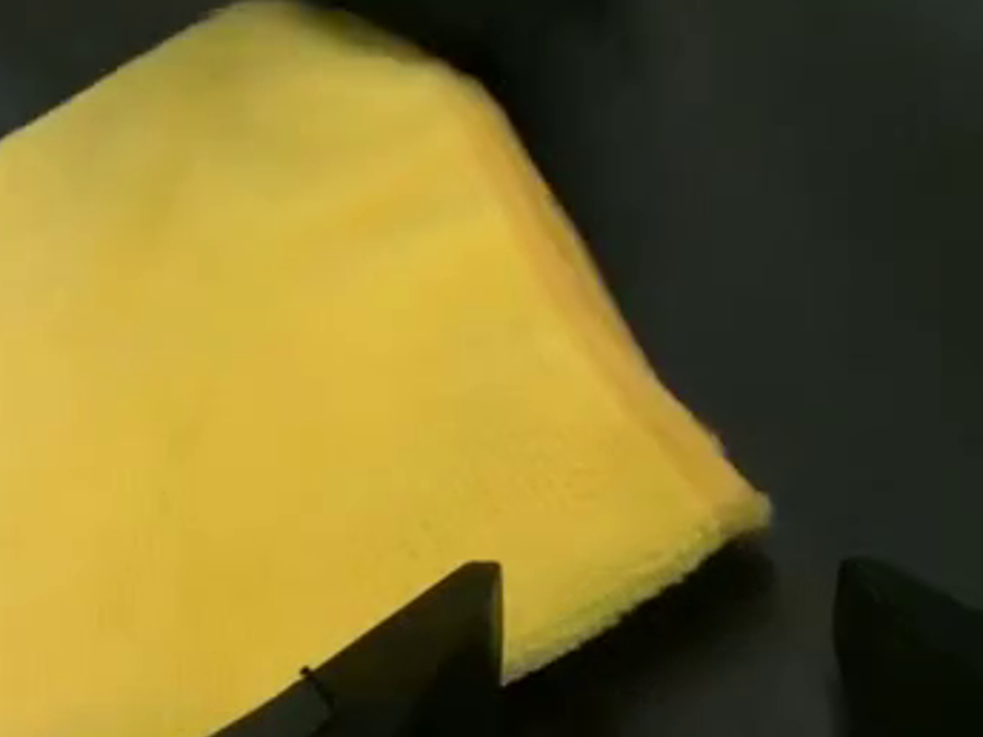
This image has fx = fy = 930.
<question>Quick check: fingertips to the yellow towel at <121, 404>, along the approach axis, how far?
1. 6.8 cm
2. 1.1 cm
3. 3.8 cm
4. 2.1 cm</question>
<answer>1. 6.8 cm</answer>
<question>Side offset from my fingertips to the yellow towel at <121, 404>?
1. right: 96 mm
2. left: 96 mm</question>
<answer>2. left: 96 mm</answer>
